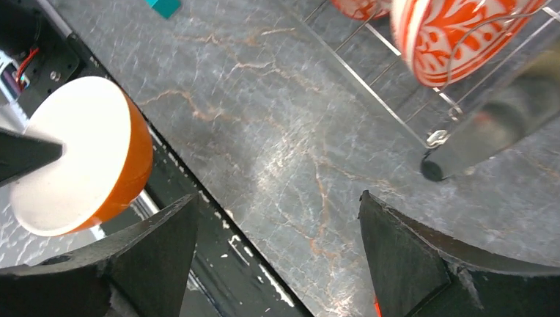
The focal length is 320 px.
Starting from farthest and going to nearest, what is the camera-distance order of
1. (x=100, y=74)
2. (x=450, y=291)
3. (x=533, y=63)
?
(x=100, y=74), (x=533, y=63), (x=450, y=291)

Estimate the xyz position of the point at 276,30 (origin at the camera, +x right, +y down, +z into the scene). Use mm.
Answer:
(-3, -125, 311)

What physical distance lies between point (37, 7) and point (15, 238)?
294 mm

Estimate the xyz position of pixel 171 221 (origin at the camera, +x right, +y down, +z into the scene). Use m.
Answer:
(-0.037, 0.022, 0.109)

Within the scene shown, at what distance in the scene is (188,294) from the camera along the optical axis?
0.300 meters

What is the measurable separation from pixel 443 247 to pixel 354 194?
0.618ft

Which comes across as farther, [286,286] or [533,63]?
[286,286]

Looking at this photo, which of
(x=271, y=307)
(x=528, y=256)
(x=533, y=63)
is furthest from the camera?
(x=271, y=307)

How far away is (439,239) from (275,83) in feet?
0.789

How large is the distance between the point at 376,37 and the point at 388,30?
0.037ft

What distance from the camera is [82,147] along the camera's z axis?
26.3cm

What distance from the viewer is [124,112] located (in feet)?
0.698

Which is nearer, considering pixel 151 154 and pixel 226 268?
pixel 151 154

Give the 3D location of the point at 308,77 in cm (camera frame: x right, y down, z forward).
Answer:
(2.7, -7.5, 29.5)

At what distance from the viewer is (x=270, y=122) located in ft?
0.988

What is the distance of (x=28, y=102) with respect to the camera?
0.396m

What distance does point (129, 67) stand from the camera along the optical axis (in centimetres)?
36.2

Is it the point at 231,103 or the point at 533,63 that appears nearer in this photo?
the point at 533,63

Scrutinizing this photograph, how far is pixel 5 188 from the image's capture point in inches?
15.51

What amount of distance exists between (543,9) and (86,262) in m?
0.332

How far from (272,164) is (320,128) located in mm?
55

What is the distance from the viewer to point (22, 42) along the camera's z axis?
0.384 meters

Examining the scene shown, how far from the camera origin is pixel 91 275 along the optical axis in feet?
0.213
